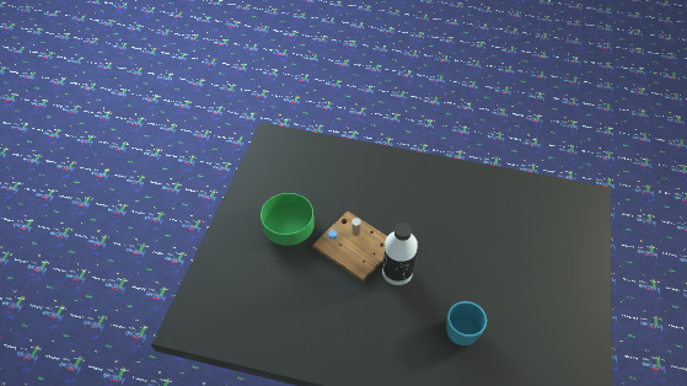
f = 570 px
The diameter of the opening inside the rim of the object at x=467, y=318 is 0.063m.
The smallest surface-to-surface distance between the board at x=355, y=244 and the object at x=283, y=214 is 0.024m.
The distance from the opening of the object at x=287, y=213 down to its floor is 0.036m.
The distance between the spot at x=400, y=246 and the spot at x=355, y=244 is 0.155m.
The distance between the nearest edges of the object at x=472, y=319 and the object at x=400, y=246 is 0.107m.
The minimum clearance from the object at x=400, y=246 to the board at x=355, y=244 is 0.010m.
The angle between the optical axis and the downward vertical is 40 degrees.
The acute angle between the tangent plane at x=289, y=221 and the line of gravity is 90 degrees.
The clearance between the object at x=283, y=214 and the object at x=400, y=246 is 0.168m.
